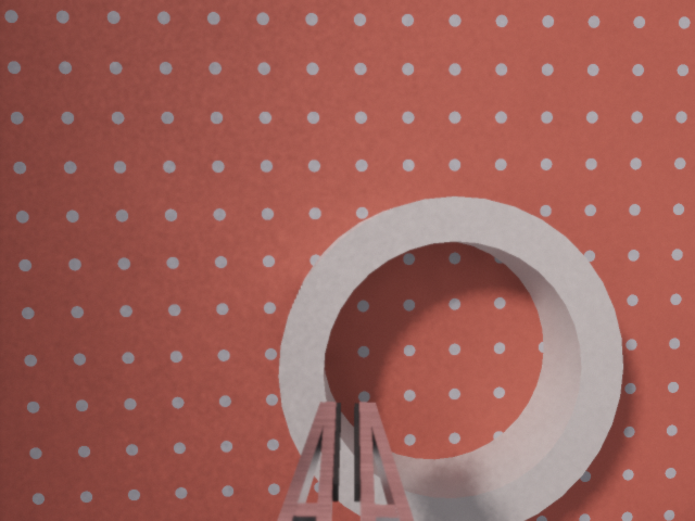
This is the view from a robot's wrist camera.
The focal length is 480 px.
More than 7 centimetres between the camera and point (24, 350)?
yes
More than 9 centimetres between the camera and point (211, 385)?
yes
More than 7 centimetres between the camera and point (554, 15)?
yes
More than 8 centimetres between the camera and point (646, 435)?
yes
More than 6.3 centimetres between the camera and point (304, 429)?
yes
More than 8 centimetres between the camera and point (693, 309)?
yes
